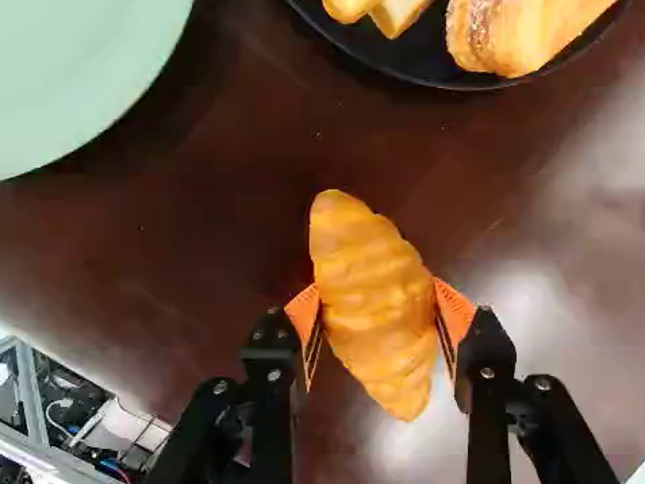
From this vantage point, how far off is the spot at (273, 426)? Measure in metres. The depth is 0.112 m.
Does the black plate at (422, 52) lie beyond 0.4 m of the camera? no
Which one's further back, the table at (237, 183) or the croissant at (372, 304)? It's the table.
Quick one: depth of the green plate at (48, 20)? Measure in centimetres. Its depth is about 16.7 cm.
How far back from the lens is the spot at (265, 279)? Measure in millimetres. It's roughly 201 mm from the lens.
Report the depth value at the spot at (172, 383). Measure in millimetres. Somewhere near 214 mm.
